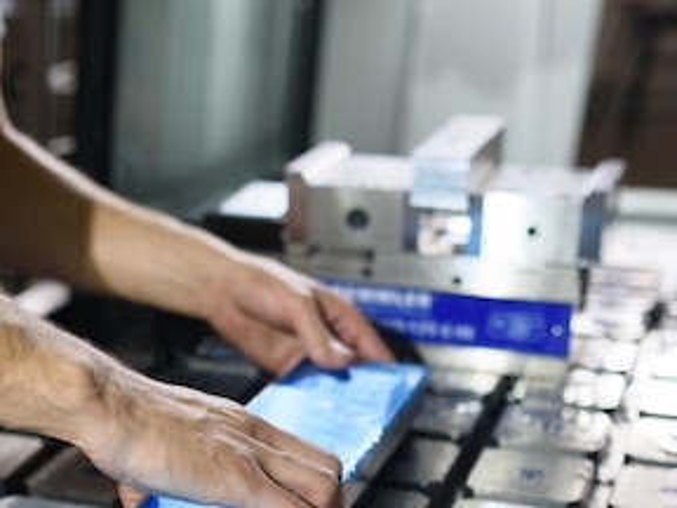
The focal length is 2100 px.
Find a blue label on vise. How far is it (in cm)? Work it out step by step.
Location: (464, 318)
Endpoints: (327, 283), (567, 335)
Apparent size = √((567 - 327)² + (335 - 283)²) = 246 px
Real size ≈ 19.3 cm
Distance from the camera = focal length × real size / apparent size = 2100 × 19.3 / 246 = 164.8 cm
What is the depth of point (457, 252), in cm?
165.2
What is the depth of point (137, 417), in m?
1.183
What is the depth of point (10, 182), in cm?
164.7
